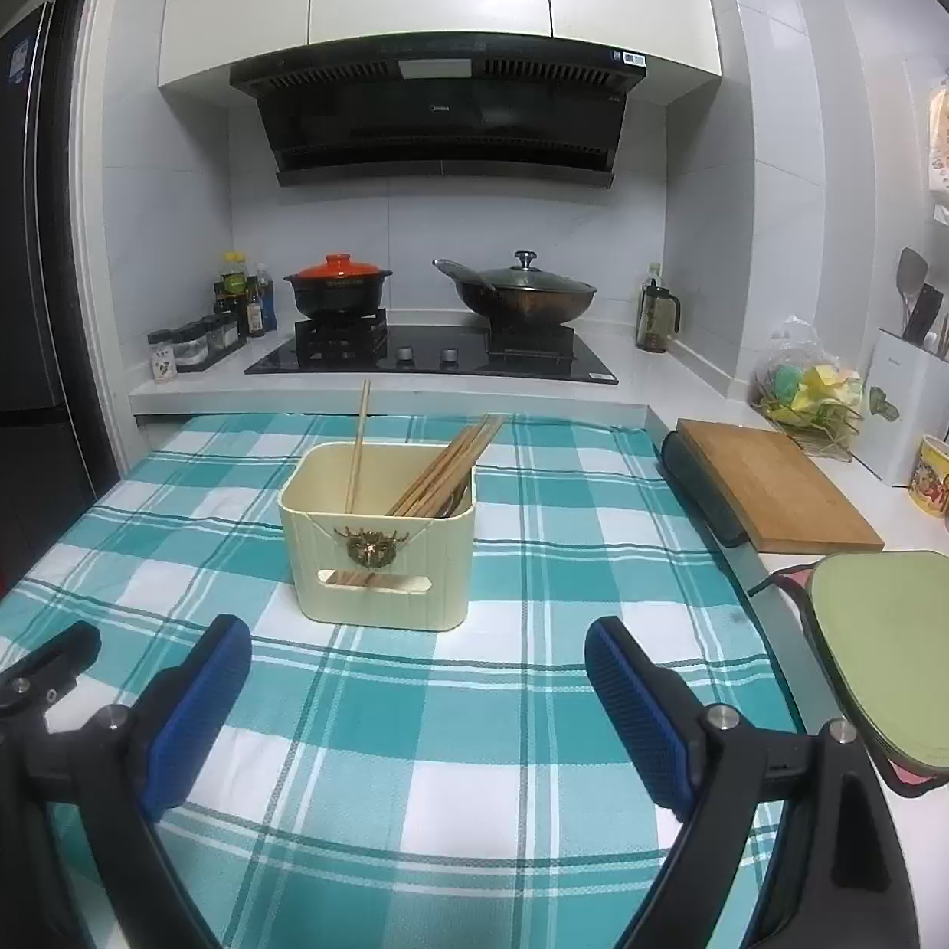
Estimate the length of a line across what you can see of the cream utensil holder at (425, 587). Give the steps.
Physical span ≈ 15.2 cm
Opposite edges: (283, 527), (472, 540)
Apparent span = √((472 − 283)² + (540 − 527)²) = 189 px
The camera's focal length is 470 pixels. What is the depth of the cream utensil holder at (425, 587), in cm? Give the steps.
Distance = focal length × physical span / apparent span = 470 × 15.2 / 189 = 37.8 cm
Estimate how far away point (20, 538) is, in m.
1.092
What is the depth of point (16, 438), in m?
0.891
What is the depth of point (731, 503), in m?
0.455
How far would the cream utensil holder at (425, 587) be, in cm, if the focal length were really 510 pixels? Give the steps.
Distance = focal length × physical span / apparent span = 510 × 15.2 / 189 = 41.0 cm
